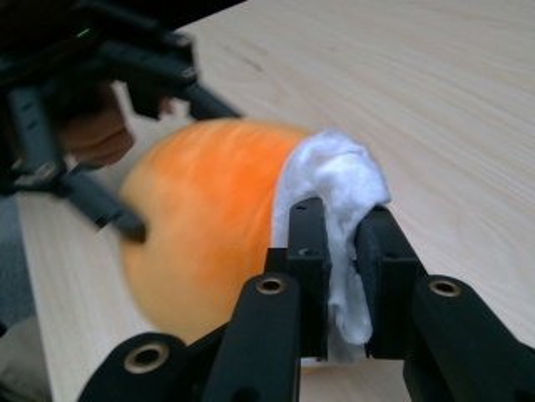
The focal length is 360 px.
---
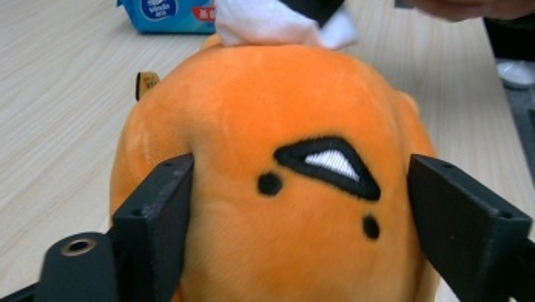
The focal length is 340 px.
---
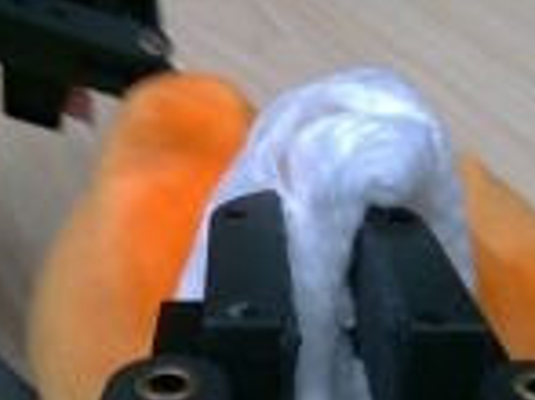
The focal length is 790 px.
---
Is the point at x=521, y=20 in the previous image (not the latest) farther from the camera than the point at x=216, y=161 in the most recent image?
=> Yes
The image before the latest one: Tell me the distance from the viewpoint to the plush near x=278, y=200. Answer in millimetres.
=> Approx. 75 mm
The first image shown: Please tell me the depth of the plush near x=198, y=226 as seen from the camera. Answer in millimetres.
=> Approx. 126 mm
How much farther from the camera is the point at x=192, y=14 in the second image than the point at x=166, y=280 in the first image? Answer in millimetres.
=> 184 mm
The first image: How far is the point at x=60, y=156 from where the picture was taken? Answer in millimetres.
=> Approx. 160 mm
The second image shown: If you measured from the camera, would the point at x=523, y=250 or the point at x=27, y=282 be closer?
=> The point at x=523, y=250
